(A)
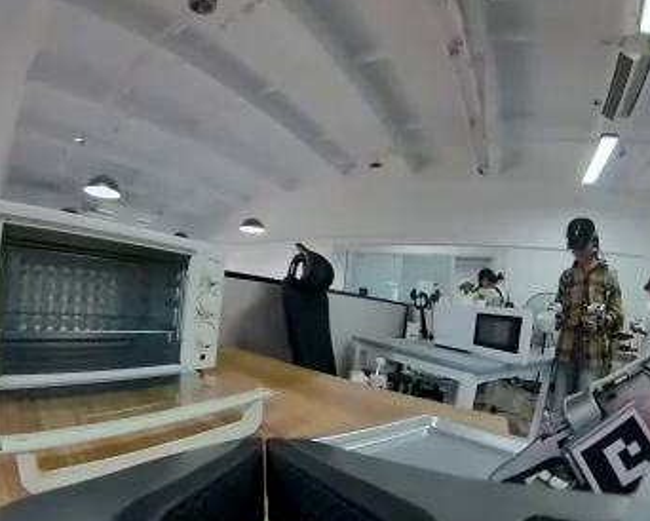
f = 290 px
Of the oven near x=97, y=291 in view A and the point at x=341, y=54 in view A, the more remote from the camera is the point at x=341, y=54 in view A.
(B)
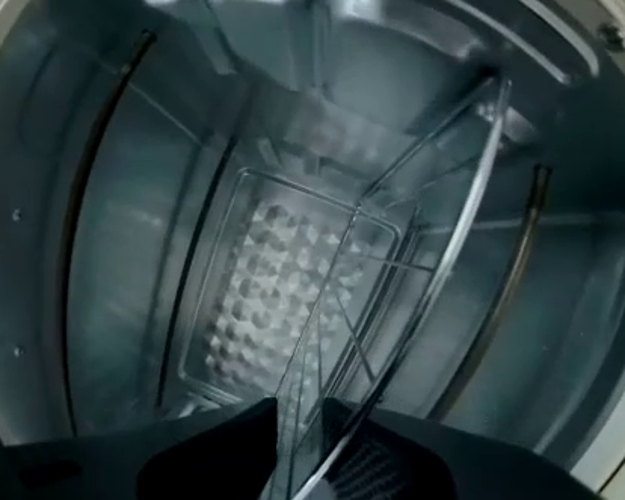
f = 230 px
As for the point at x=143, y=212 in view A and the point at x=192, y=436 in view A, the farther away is the point at x=143, y=212 in view A.
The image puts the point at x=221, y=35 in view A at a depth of nine feet.
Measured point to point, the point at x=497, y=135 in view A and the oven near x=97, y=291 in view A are fifteen feet apart.
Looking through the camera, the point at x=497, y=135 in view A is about twelve feet away.
